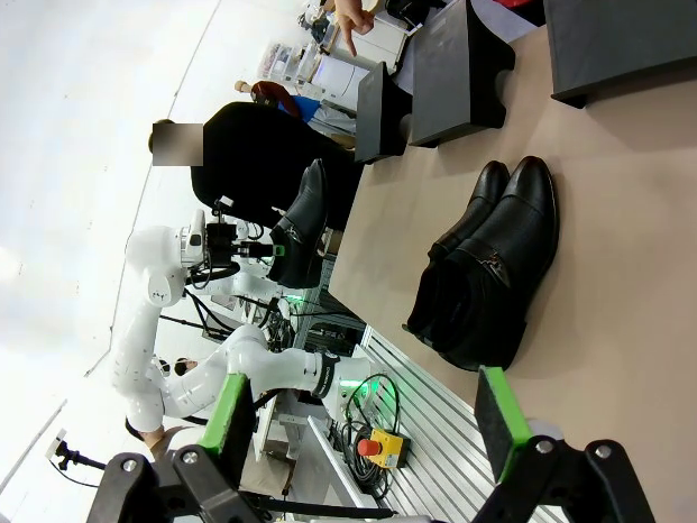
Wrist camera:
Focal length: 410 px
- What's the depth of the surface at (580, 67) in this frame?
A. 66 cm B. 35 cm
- B
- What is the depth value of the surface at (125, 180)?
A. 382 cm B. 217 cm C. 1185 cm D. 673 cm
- A
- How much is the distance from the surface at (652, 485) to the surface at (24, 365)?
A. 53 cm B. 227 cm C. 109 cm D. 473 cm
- D
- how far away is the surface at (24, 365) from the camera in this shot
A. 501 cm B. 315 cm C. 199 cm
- B
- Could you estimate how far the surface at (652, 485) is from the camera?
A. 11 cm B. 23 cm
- B
